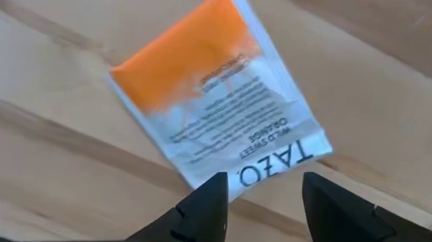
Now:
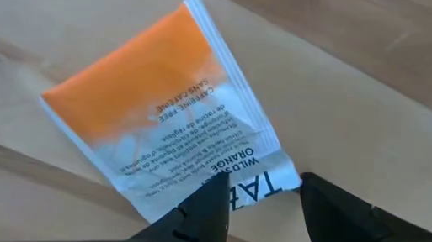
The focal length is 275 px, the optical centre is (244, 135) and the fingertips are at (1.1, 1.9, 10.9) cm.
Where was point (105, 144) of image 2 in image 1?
[157, 113]
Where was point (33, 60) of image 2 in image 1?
[94, 45]
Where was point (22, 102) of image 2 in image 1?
[83, 84]
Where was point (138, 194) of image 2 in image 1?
[184, 161]
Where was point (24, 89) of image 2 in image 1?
[85, 72]
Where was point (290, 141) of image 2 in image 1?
[320, 111]
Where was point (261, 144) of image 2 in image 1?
[294, 114]
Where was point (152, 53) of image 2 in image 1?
[197, 33]
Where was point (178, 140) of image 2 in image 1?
[219, 110]
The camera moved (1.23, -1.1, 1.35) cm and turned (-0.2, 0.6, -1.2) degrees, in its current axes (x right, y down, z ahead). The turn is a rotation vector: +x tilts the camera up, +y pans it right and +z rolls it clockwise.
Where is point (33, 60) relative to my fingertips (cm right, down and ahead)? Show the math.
Match in image 1: (94, 45)
Lens distortion: small
Corrected for the turn = (94, 45) rotated by (0.2, -0.6, 1.2) degrees = (92, 40)
Parallax in x = 92 - 33 = 59 px
Pixels from centre = 92 - 244 = -152 px
Depth = (focal length · move right - pixels from centre · move ahead) / parallax = (275 · 1.23 - (-152) · 1.35) / 59 = (338.25 - (-205.2)) / 59 = 543.45 / 59 = 9.2 cm
Right of the camera ≈ -7.2 cm
Down from the camera ≈ -2.6 cm
Offset = (right, down, depth) - fingertips = (-7.2, -2.6, 9.2) - (1.1, 1.9, 10.9) = (-8.3, -4.5, -1.7) cm
Between the fingers? no
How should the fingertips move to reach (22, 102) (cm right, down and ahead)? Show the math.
Match in image 1: (83, 84)
Lens distortion: small
Corrected for the turn = (83, 84) rotated by (0.2, -0.6, 1.2) degrees = (80, 79)
Parallax in x = 80 - 22 = 58 px
Pixels from centre = 80 - 244 = -164 px
Depth = (focal length · move right - pixels from centre · move ahead) / parallax = (275 · 1.23 - (-164) · 1.35) / 58 = (338.25 - (-221.4)) / 58 = 559.65 / 58 = 9.6 cm
Right of the camera = (x - centre x) · depth / focal length = (22 - 244) · 9.6 / 275 = -7.7 cm
Down from the camera = (y - centre y) · depth / focal length = (102 - 135) · 9.6 / 275 = -1.2 cm
Offset = (right, down, depth) - fingertips = (-7.7, -1.2, 9.6) - (1.1, 1.9, 10.9) = (-8.8, -3.1, -1.3) cm
Between the fingers? no
